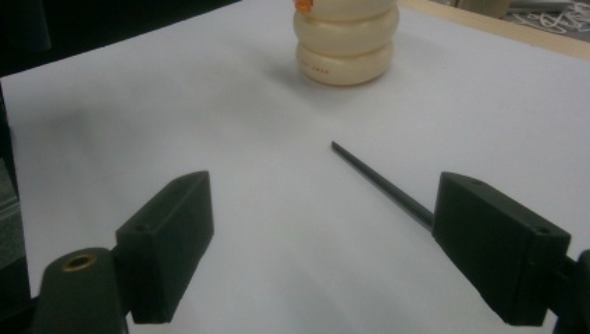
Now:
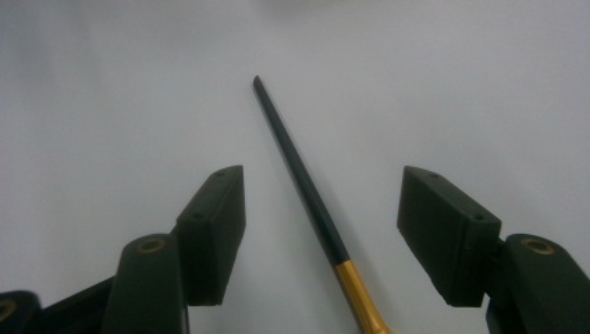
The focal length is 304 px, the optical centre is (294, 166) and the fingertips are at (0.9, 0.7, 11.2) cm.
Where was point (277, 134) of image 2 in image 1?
[365, 172]
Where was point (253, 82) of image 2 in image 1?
[331, 145]
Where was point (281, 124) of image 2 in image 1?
[366, 165]
